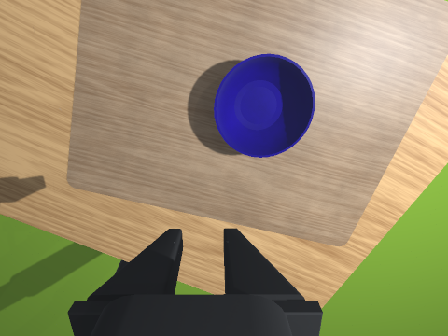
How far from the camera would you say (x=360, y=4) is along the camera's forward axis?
336 mm

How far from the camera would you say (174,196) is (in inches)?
16.15

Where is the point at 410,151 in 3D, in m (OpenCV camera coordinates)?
(0.292, -0.026, 0.414)

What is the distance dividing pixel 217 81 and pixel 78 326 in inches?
12.68

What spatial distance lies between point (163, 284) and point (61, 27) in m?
0.367

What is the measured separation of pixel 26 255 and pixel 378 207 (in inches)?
54.91

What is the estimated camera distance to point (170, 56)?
0.339 metres

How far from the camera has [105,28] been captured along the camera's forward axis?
0.321 meters

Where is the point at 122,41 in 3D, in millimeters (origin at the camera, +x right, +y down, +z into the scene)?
(-136, -167, 328)

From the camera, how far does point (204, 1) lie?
32.0cm

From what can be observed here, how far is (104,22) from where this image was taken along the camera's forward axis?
31.9 centimetres

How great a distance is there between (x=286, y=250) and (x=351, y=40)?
346mm

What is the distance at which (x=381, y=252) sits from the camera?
49.11 inches

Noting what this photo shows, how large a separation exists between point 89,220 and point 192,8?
1.182 ft

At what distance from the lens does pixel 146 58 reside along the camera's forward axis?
337 mm

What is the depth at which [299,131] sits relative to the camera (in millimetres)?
351

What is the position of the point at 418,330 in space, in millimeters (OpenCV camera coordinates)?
(1070, 896, 1451)

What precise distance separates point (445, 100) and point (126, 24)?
467 mm
